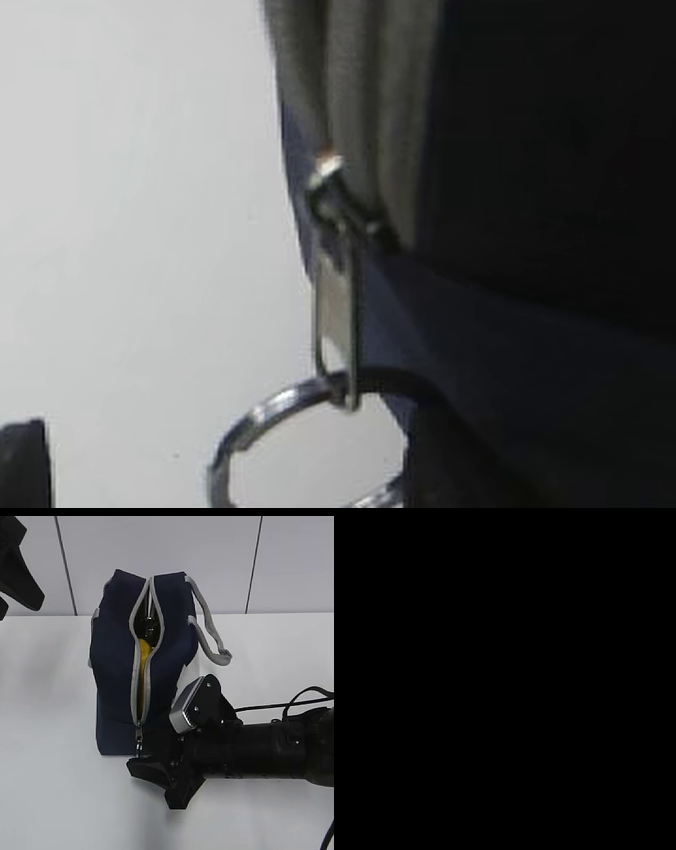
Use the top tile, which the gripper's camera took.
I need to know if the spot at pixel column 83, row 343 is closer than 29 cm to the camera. Yes
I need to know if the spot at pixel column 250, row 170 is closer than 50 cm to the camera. Yes
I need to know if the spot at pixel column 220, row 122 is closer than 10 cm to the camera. No
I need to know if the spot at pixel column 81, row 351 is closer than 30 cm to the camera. Yes
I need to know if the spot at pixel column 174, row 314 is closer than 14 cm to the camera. No
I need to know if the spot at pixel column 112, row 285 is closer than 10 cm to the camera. No
